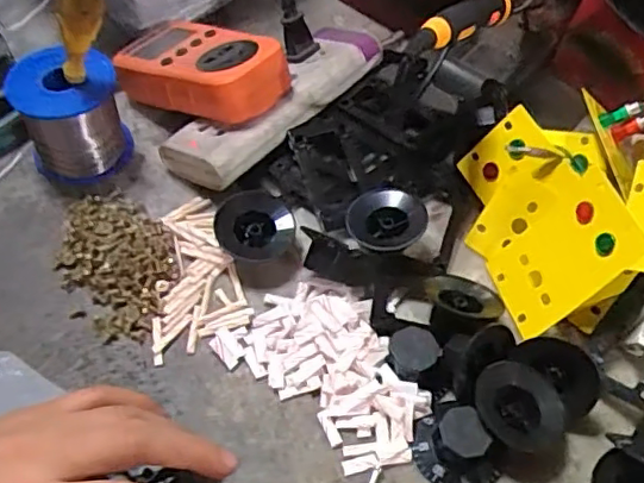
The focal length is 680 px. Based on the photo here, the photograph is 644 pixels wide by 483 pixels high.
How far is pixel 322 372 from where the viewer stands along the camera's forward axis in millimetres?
375

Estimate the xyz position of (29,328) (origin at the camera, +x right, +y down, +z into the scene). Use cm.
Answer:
(-16.6, 5.0, 39.1)

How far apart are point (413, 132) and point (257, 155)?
0.370 feet

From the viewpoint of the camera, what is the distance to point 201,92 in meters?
0.425

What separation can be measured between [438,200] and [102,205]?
8.64 inches

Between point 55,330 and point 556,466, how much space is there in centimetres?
28.1

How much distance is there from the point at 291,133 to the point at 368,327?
0.145 meters

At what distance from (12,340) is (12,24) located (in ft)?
0.888

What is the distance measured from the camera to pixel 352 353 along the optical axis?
0.376m

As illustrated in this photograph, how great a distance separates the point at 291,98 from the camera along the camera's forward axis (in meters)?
0.447

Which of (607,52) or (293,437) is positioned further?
(607,52)

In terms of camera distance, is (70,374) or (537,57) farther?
(537,57)

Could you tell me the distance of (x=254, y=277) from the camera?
41.4cm

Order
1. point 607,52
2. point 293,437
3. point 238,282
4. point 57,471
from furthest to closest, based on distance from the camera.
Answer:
1. point 607,52
2. point 238,282
3. point 293,437
4. point 57,471

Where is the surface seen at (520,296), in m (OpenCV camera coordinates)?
(0.120, 0.033, 0.406)

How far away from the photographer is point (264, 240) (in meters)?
0.413

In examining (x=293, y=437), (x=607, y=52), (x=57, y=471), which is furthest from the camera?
(x=607, y=52)

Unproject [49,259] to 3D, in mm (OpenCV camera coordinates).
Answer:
(-165, 11, 415)

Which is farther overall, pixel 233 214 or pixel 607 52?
pixel 607 52

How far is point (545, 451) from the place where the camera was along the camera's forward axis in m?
0.340

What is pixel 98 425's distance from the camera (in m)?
0.305

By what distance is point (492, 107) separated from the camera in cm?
45.6

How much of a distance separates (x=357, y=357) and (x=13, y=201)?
0.244m
